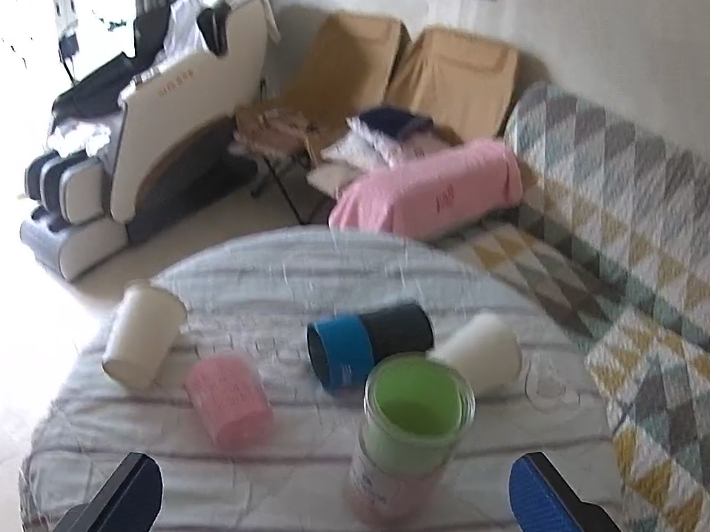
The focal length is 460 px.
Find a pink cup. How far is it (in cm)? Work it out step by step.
Position in the image: (227, 399)
Endpoints: (208, 356), (253, 446)
Size in pixels = √((253 - 208)² + (446 - 356)²) = 101 px
Actual size ≈ 8.5 cm
Distance = focal length × actual size / size in pixels = 460 × 8.5 / 101 = 38.7 cm
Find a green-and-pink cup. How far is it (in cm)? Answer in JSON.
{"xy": [409, 441], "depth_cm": 24.6}
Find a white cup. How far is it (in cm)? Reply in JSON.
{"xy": [480, 352], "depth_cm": 39.1}
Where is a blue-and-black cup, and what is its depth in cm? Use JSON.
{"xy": [367, 344], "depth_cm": 40.3}
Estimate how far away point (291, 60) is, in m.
2.255
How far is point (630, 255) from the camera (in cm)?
108.5
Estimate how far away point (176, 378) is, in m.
0.431
